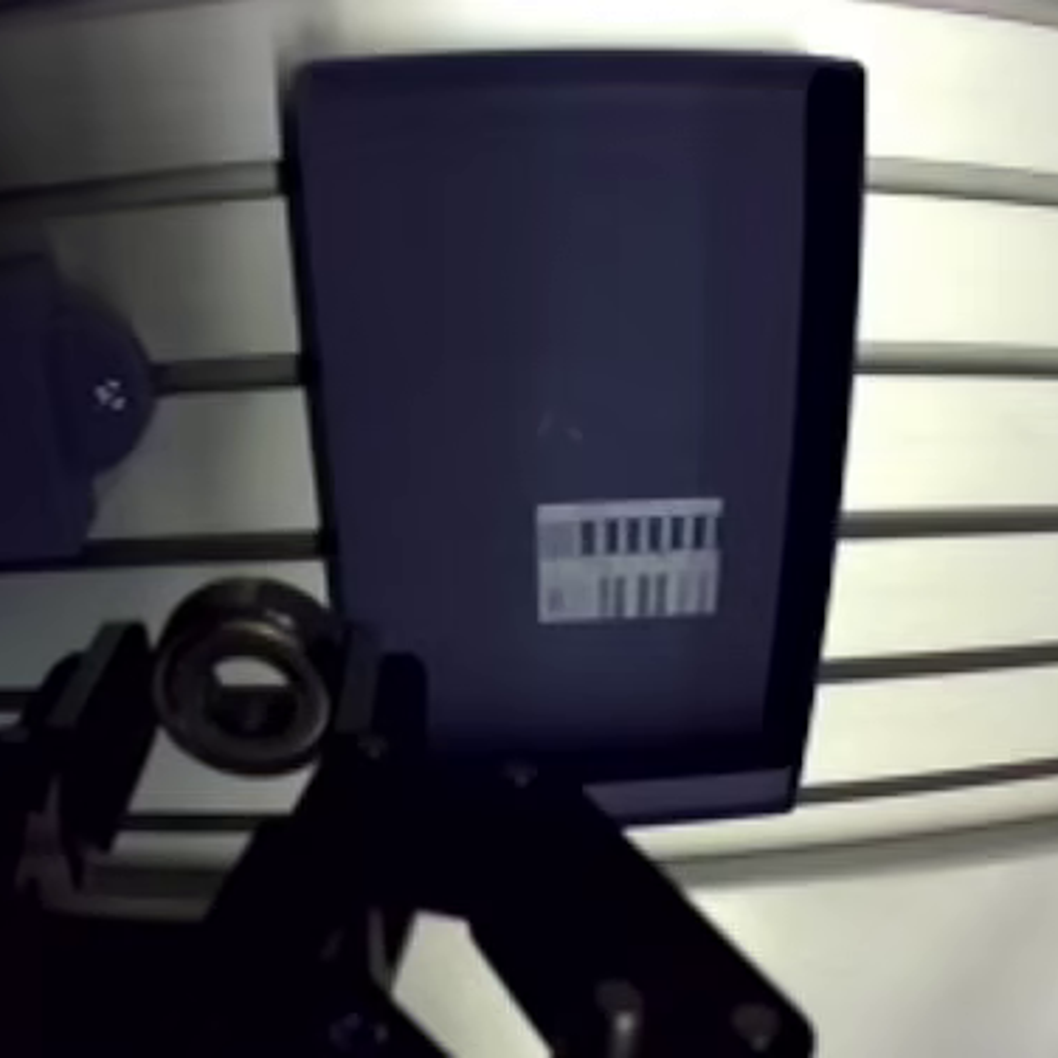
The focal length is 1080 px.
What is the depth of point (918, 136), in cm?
24.1
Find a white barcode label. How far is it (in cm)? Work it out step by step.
Pixel: (628, 552)
Edges: (539, 563), (719, 557)
Apparent span = √((719 - 539)² + (563 - 557)²) = 180 px
Actual span ≈ 5.0 cm
Depth = focal length × actual span / apparent span = 1080 × 5.0 / 180 = 30.0 cm
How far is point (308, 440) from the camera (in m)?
0.280
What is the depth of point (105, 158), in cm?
24.4
